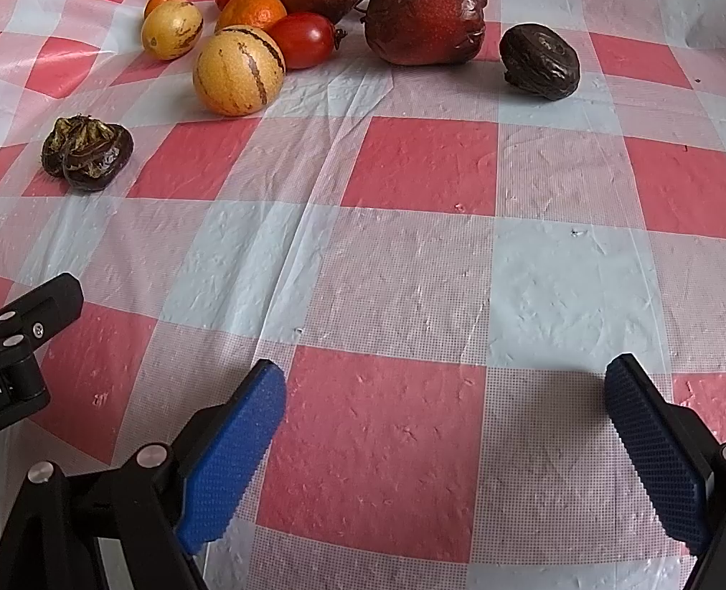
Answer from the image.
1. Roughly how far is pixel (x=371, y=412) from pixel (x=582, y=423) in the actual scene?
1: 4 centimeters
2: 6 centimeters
2
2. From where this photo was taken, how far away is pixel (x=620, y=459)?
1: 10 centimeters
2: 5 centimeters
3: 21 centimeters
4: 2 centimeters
1
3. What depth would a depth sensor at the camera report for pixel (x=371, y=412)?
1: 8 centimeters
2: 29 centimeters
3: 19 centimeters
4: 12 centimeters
4
